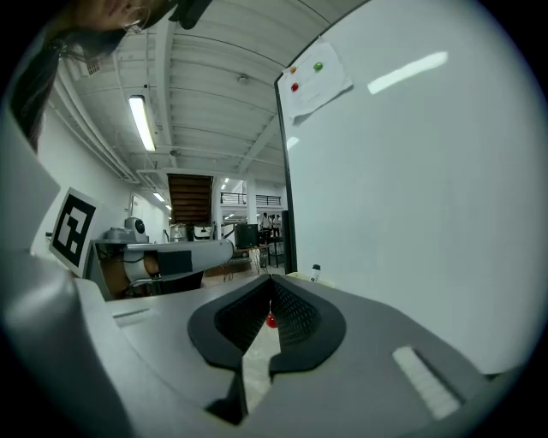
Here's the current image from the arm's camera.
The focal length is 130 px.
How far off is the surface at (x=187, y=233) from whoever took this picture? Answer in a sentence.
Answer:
Measured from the camera, the surface at (x=187, y=233) is 127.5 in away.
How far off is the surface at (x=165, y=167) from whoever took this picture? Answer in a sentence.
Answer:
Measured from the camera, the surface at (x=165, y=167) is 96.4 in away.
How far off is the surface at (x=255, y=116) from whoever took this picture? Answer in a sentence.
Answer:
Measured from the camera, the surface at (x=255, y=116) is 68.8 in away.
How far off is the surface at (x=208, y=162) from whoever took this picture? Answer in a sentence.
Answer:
Measured from the camera, the surface at (x=208, y=162) is 110.8 in away.
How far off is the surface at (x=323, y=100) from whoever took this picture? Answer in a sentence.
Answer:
Measured from the camera, the surface at (x=323, y=100) is 9.2 in away.
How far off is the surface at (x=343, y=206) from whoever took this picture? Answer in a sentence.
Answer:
Measured from the camera, the surface at (x=343, y=206) is 8.7 in away.
